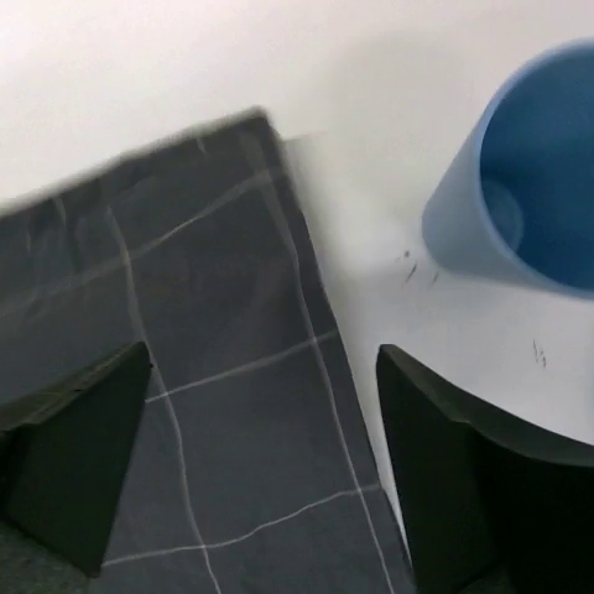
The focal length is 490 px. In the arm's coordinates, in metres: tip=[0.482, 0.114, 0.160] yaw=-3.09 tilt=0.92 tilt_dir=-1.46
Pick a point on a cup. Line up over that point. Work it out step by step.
Cup: pixel (566, 173)
Where the gripper would land: (290, 336)
Gap right in the image: about 0.134 m
Gap up in the image: about 0.078 m
Image right, in the arm's axes = (cos(yaw), sin(yaw)) = (cos(-3.09), sin(-3.09)) = (-0.999, -0.052)
Image up, in the arm's axes = (-sin(yaw), cos(yaw)) = (0.052, -0.999)
Move = gap right * image right + gap up * image up = 0.134 * (-0.999, -0.052) + 0.078 * (0.052, -0.999) = (-0.130, -0.085) m
Goal = tip + move = (0.482, 0.114) + (-0.130, -0.085) = (0.352, 0.029) m
Length of the move = sqrt((-0.130)^2 + (-0.085)^2) = 0.155 m
Lined up before moving (within 0.02 m)? 0.155 >= 0.02, so no
